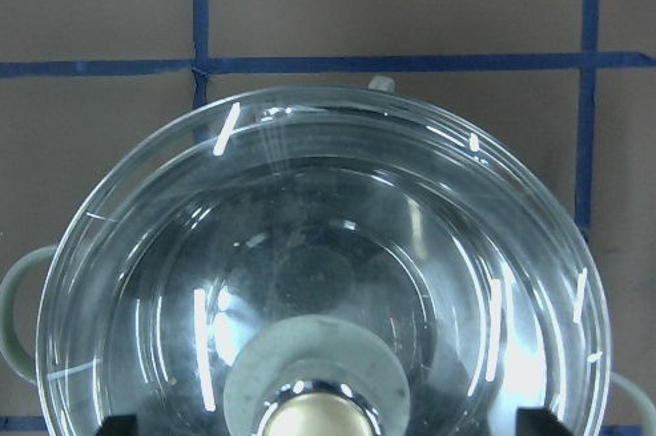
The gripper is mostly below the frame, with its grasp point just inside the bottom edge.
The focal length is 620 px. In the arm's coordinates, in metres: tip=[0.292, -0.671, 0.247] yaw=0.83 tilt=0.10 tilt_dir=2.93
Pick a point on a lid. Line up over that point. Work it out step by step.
Lid: pixel (284, 366)
Spot straight below the gripper: (321, 374)
Offset right in the image ~ -0.013 m
Offset up in the image ~ -0.001 m
Image right, in the arm's axes = (cos(yaw), sin(yaw)) = (cos(0.83), sin(0.83)) = (0.675, 0.738)
Image up, in the arm's axes = (-sin(yaw), cos(yaw)) = (-0.738, 0.675)
Move = offset right * image right + offset up * image up = -0.013 * (0.675, 0.738) + (-0.001) * (-0.738, 0.675) = (-0.008, -0.010) m
New position = tip + move = (0.292, -0.671) + (-0.008, -0.010) = (0.284, -0.681) m
Length of the move = sqrt((-0.008)**2 + (-0.010)**2) = 0.013 m
Lined up to begin with (within 0.02 m)? 0.013 < 0.02, so yes
